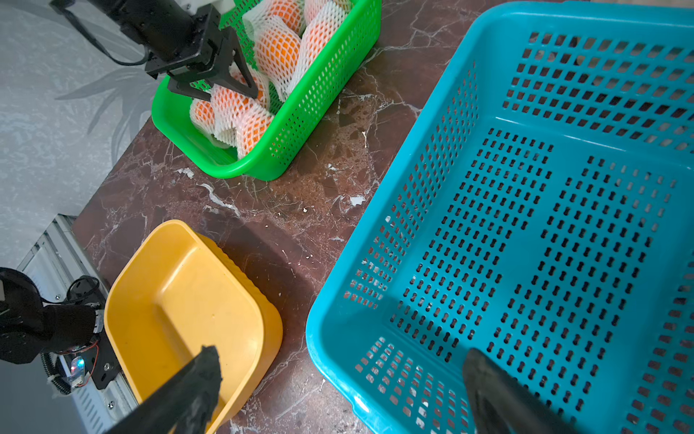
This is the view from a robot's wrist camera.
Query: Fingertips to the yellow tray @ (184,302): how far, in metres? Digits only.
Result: 0.366
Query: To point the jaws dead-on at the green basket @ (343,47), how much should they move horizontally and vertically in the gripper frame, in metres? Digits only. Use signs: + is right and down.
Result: [0.003, -0.132]
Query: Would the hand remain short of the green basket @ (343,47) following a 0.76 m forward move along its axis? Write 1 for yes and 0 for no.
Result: 0
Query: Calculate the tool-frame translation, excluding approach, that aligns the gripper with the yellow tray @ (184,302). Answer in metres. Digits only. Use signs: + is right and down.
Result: [-0.235, 0.182]
